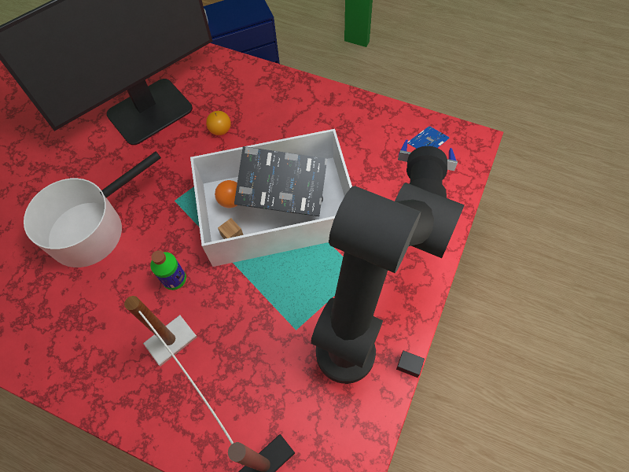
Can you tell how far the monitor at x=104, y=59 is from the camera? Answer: about 1.32 metres
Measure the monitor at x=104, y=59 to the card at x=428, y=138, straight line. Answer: about 0.85 metres
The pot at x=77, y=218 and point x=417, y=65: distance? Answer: about 1.97 metres
